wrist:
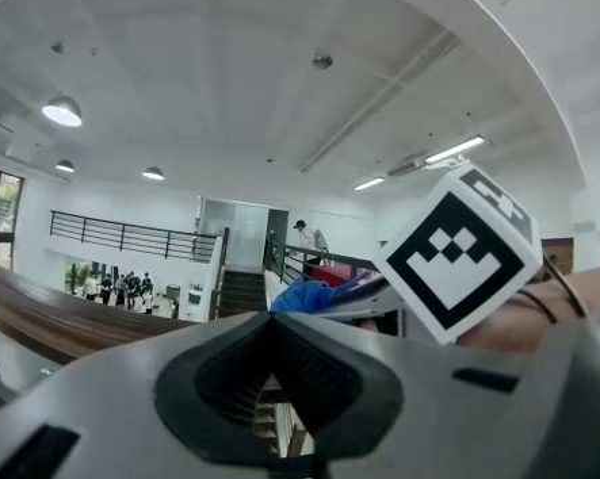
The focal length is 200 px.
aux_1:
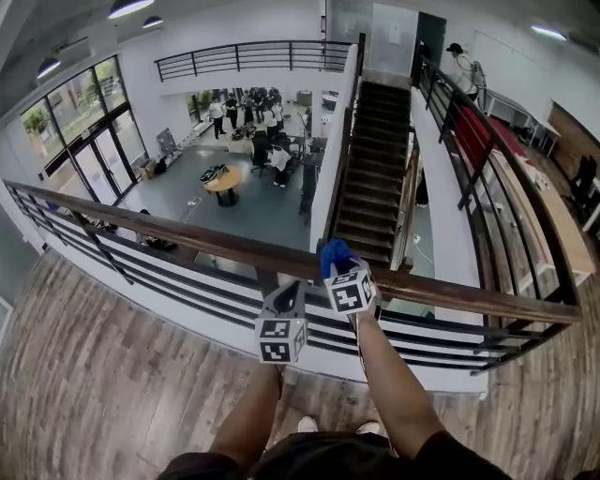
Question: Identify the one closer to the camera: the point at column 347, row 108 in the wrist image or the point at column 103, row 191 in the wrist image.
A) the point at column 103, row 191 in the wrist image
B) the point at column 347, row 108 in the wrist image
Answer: B) the point at column 347, row 108 in the wrist image

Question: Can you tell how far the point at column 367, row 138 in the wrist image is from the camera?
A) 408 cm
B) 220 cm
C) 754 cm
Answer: A) 408 cm

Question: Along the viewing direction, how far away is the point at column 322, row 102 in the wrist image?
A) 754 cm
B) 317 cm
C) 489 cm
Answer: B) 317 cm

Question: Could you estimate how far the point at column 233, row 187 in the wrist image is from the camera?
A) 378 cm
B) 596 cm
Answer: B) 596 cm

